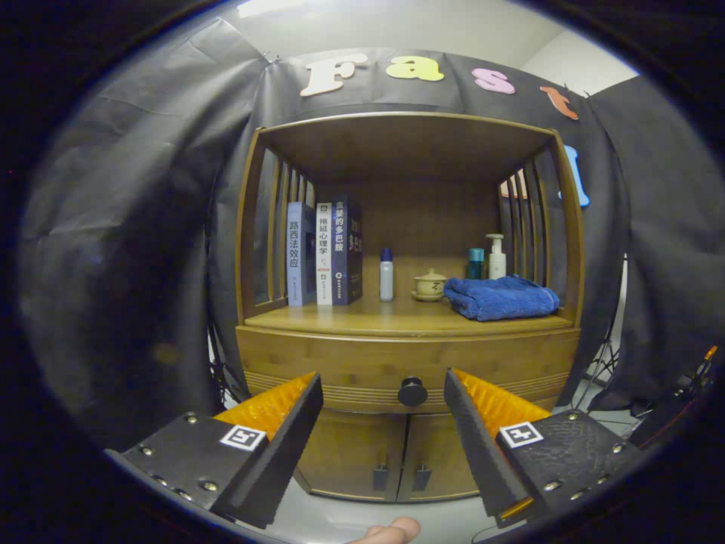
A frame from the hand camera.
Could you estimate how far the surface at (448, 248) is from the camera (centimetres)? Maybe 64.7 centimetres.
between the surface at (236, 410) and the surface at (341, 446) which is further from camera Farther: the surface at (341, 446)
what depth is the surface at (386, 383) at
[centimetres] Its depth is about 29.7 centimetres.
